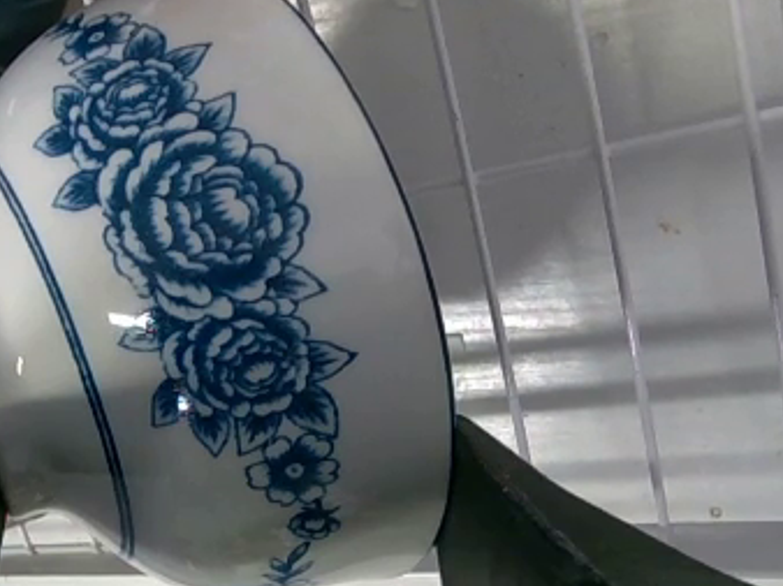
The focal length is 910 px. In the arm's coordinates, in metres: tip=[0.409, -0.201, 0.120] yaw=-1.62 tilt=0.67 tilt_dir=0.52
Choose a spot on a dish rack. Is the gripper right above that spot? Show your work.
Dish rack: at (677, 72)
Going straight down, the gripper lands at: (229, 428)
Offset right in the picture: about 0.060 m
Offset up in the picture: about 0.053 m
Picture right, in the arm's axes = (cos(yaw), sin(yaw)) = (cos(-1.62), sin(-1.62)) = (-0.049, -0.999)
Picture up, in the arm's axes = (-sin(yaw), cos(yaw)) = (0.999, -0.049)
Move = offset right * picture right + offset up * picture up = 0.060 * (-0.049, -0.999) + 0.053 * (0.999, -0.049) = (0.050, -0.063) m
Goal = tip + move = (0.409, -0.201) + (0.050, -0.063) = (0.459, -0.264) m
Length of the move = sqrt(0.050^2 + (-0.063)^2) = 0.080 m
Lined up (within 0.02 m)? 0.080 >= 0.02, so no
